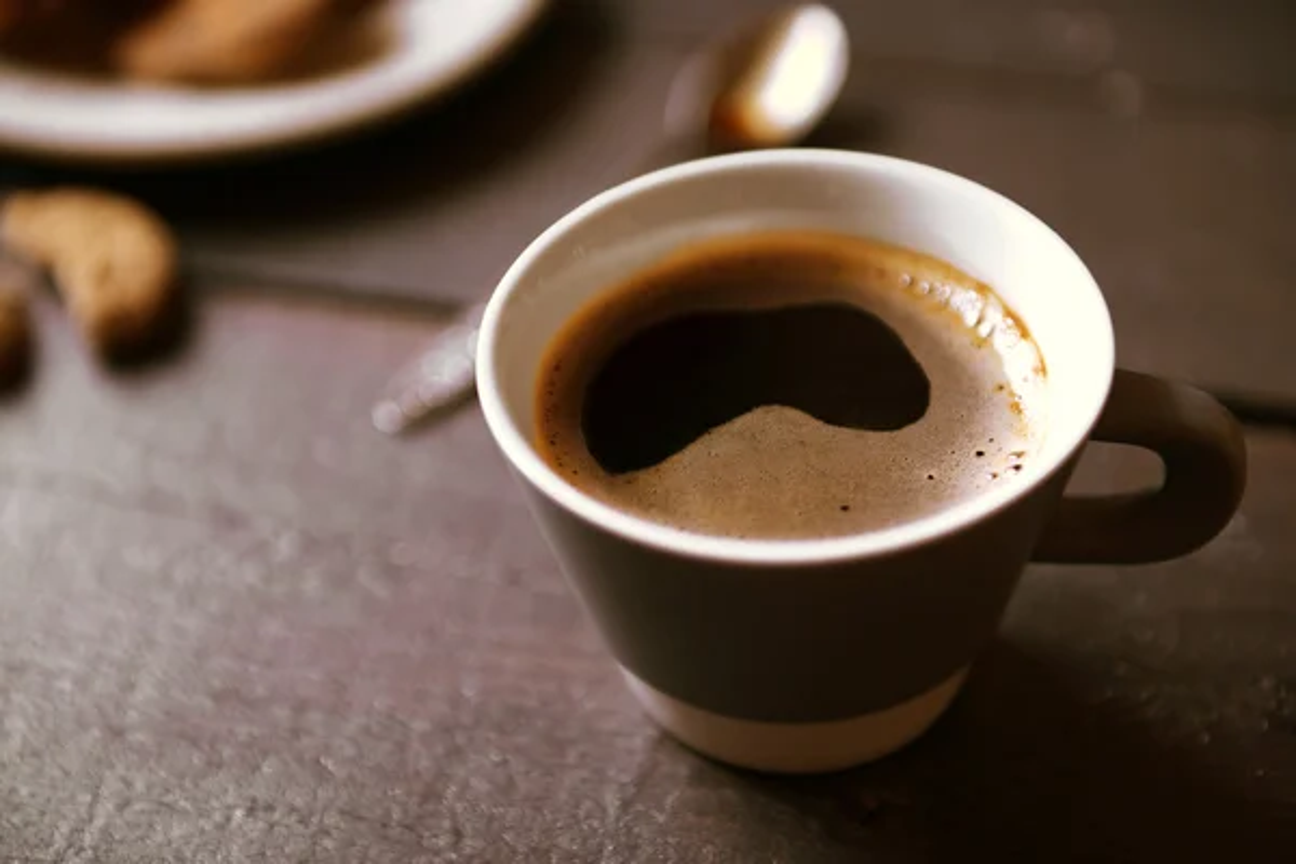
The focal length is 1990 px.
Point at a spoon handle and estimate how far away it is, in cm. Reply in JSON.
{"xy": [459, 340], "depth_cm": 35.5}
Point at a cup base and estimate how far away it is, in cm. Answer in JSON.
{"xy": [795, 737], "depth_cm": 27.3}
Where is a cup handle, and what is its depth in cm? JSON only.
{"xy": [1180, 493], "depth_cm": 26.7}
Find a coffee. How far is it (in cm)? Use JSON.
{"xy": [791, 387], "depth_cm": 29.0}
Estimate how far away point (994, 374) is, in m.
0.29
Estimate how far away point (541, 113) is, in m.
0.42
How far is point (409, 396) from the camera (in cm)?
34.8
